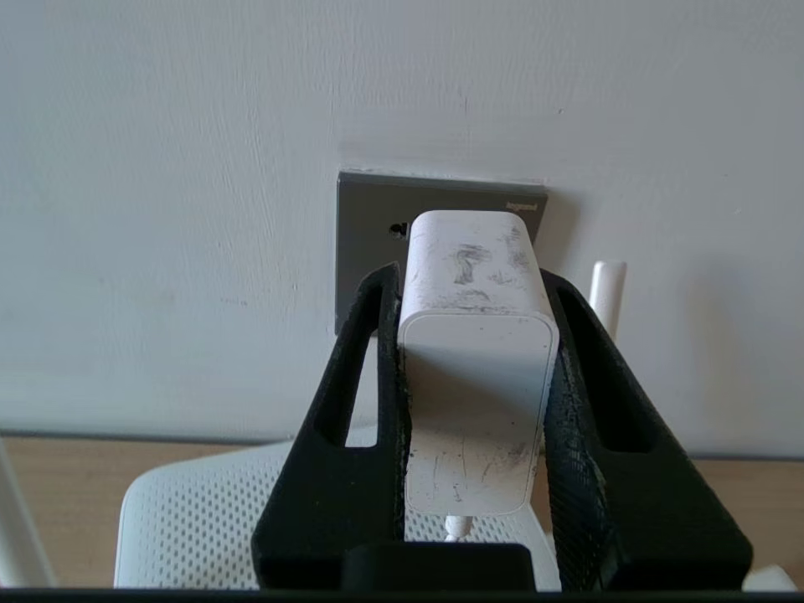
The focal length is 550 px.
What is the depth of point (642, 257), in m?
0.264
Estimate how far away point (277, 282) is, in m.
0.266
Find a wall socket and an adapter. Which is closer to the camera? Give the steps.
Wall socket: pixel (366, 234), depth ≈ 23.9 cm
Adapter: pixel (476, 335), depth ≈ 9.5 cm
Depths: 9.5 < 23.9
Closer: adapter
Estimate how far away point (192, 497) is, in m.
0.296
